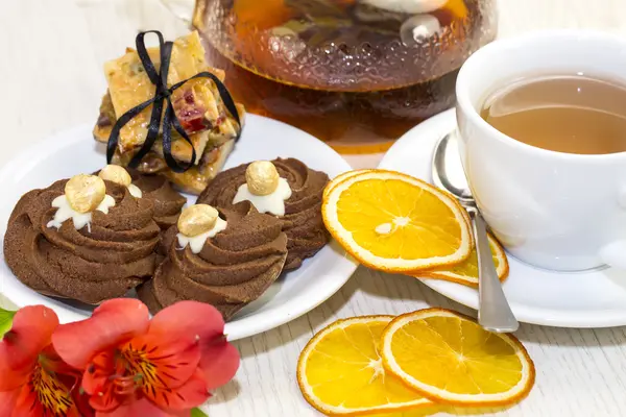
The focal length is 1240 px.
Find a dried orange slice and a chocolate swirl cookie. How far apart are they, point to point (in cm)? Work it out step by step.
Dried orange slice: at (456, 359), depth ≈ 53.4 cm
Chocolate swirl cookie: at (221, 264), depth ≈ 55.2 cm
Difference in the image plane ≈ 11.0 cm
Depth difference = 55.2 - 53.4 = 1.8 cm
Distance = sqrt(difference in the image plane^2 + depth difference^2) = sqrt(11.0^2 + 1.8^2) = 11.1 cm
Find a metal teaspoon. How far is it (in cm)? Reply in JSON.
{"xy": [486, 269], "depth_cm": 54.5}
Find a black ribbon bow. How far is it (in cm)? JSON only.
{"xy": [159, 107], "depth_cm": 61.4}
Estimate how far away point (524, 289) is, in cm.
55.3
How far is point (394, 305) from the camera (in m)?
0.585
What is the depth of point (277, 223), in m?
0.562
